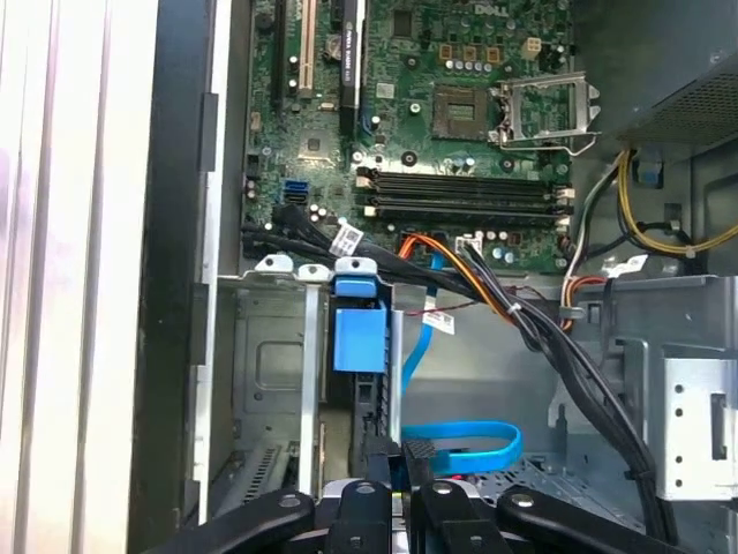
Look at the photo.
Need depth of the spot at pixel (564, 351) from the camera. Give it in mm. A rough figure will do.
259 mm

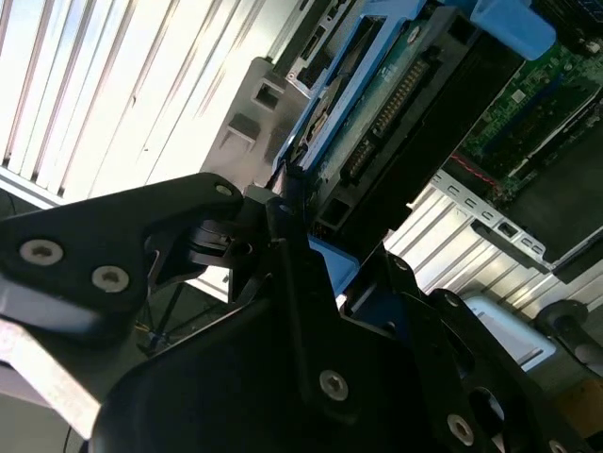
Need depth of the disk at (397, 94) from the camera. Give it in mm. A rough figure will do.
112 mm

